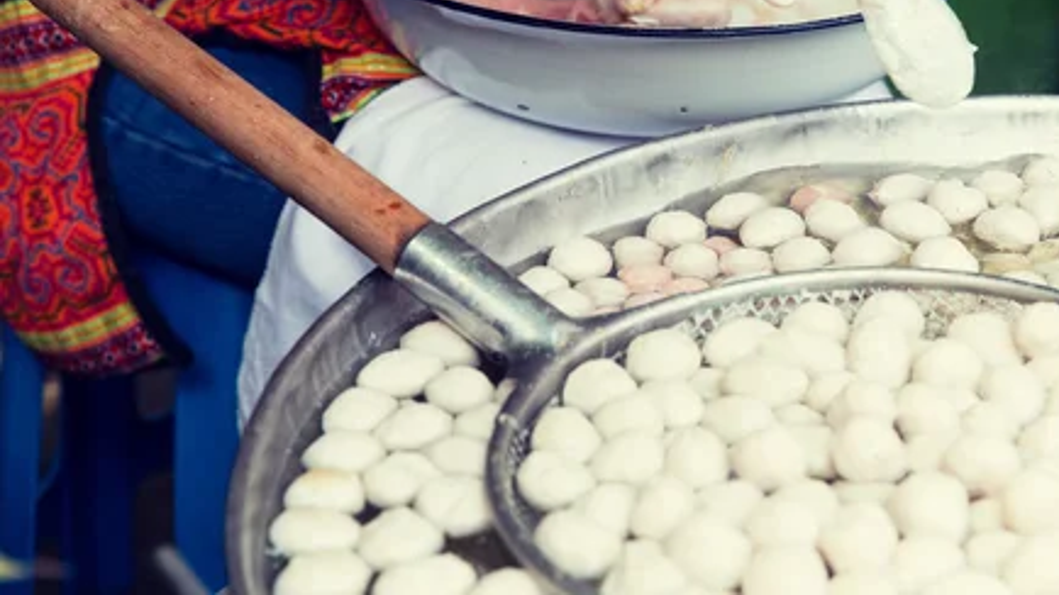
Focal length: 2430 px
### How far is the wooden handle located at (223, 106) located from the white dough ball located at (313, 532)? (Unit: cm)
The direct distance between the wooden handle located at (223, 106) and the white dough ball located at (313, 532) works out to 20.7 cm.

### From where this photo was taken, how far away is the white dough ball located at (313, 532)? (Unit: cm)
The white dough ball located at (313, 532) is at a depth of 96.9 cm.

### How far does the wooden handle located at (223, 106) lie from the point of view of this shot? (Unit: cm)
In camera coordinates, the wooden handle located at (223, 106) has a depth of 107.2 cm.

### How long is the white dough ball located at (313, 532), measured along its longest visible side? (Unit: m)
Measured along its longest side, the white dough ball located at (313, 532) is about 0.036 m.

